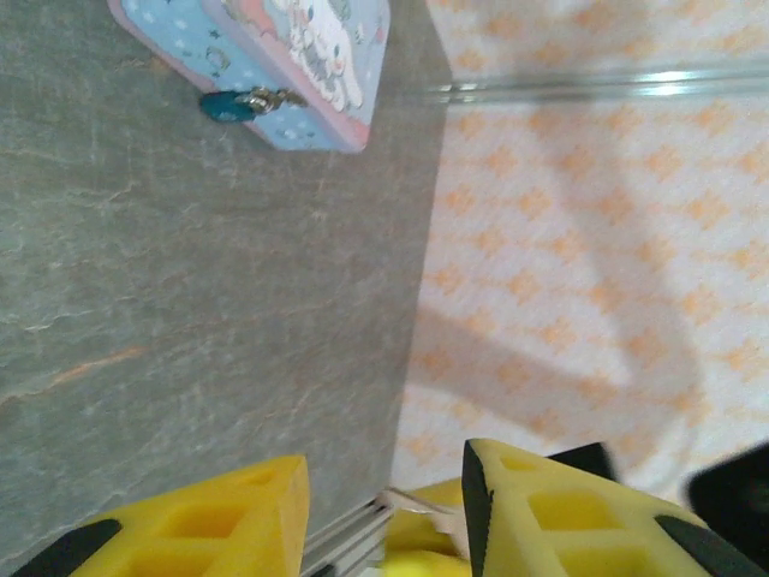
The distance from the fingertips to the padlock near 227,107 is 27.3 cm.
